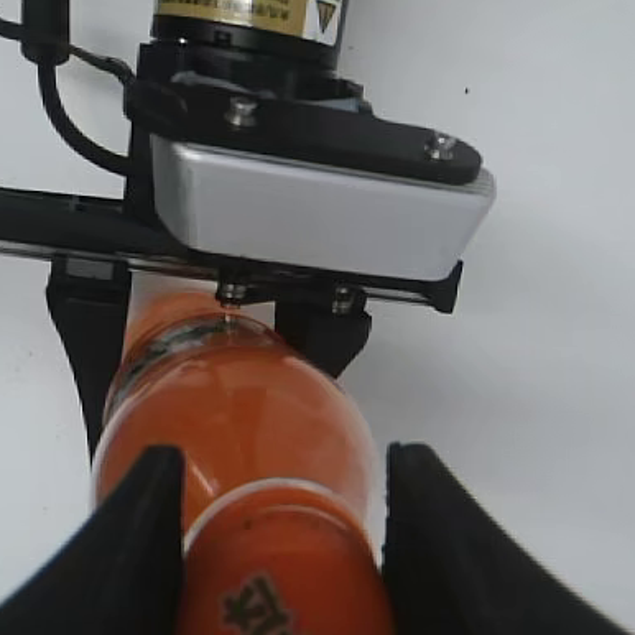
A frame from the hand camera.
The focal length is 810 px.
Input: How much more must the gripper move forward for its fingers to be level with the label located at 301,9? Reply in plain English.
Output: For the fingertips to be even with the label located at 301,9, the arm must advance 14.1 cm.
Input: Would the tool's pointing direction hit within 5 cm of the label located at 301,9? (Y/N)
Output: N
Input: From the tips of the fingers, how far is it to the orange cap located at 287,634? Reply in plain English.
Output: From the fingertips, the distance to the orange cap located at 287,634 comes to 2.0 cm.
